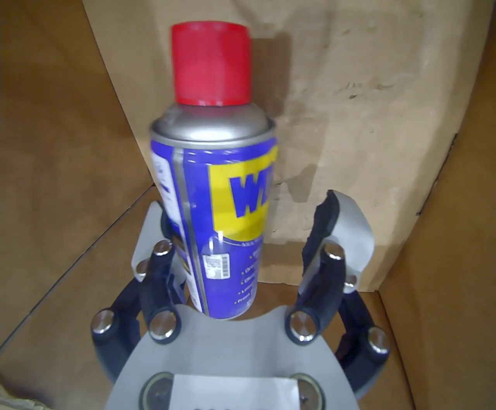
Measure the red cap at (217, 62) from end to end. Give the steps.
Actual span ≈ 2.9 cm
Edges: (172, 64), (250, 62)
Apparent span = √((250 - 172)² + (64 - 62)²) = 78 px
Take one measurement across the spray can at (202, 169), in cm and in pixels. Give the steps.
Actual span ≈ 4.6 cm
Edges: (156, 172), (272, 167)
Apparent span = √((272 - 156)² + (172 - 167)²) = 116 px
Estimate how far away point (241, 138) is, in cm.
6.4
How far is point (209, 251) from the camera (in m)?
0.09
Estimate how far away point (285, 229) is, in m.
0.17
